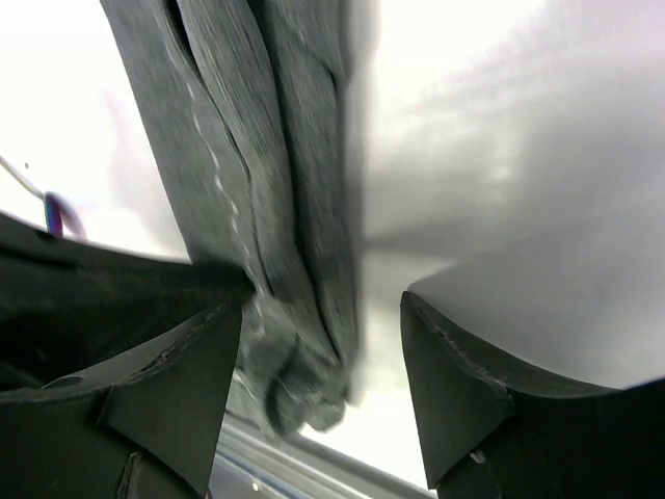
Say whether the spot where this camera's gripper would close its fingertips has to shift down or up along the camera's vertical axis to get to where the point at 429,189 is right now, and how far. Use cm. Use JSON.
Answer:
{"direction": "up", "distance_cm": 3.8}

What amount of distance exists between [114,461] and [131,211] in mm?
216

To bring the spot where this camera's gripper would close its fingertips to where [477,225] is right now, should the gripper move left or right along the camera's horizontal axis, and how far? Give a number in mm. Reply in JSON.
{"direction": "right", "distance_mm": 46}

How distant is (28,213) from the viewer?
1.310 ft

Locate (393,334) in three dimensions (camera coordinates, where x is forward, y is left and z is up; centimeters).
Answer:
(16.3, -2.3, -3.2)

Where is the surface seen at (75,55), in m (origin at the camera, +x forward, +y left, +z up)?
(0.203, 0.130, 0.098)

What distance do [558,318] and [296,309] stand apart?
0.302 feet

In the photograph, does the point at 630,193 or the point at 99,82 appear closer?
the point at 630,193

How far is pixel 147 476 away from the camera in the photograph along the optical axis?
7.8 cm

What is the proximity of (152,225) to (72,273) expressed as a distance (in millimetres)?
99

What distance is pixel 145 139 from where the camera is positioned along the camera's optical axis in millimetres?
202

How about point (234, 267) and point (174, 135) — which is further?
point (234, 267)

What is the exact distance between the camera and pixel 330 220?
5.68 inches

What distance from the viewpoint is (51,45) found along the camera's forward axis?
8.33 inches

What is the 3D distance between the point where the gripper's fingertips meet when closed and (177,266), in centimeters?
7.1

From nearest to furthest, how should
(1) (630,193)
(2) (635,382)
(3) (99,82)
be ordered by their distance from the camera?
(1) (630,193) → (2) (635,382) → (3) (99,82)

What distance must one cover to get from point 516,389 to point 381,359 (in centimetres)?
11.3

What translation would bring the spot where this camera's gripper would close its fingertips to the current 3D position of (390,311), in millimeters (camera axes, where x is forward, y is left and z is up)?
(8, -26, -3)

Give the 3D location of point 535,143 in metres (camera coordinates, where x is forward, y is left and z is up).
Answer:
(0.098, -0.048, 0.026)

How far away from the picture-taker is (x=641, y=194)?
0.09 metres

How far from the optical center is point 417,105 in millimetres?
111

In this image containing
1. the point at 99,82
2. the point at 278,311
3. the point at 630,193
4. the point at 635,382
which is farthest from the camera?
the point at 99,82

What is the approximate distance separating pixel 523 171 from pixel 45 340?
17.2cm

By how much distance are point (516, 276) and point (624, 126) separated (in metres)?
0.05

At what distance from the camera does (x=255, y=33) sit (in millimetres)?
114

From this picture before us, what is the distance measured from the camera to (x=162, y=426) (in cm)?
8.5

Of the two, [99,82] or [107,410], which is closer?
[107,410]
